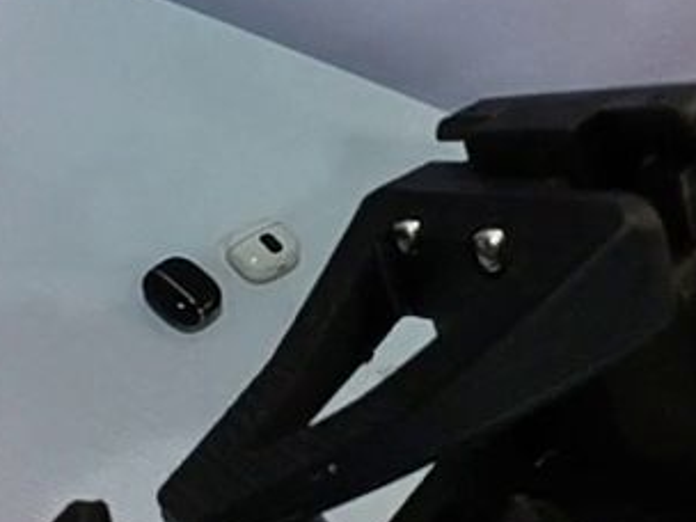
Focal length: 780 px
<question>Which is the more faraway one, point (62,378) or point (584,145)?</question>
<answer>Point (62,378).</answer>
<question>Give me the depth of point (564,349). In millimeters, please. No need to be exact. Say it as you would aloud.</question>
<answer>One hundred eight millimetres.</answer>
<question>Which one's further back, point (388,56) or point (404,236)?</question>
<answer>Point (388,56).</answer>
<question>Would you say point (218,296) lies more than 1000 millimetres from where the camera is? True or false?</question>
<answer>False.</answer>
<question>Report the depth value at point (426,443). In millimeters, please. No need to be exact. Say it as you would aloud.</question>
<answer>One hundred eight millimetres.</answer>
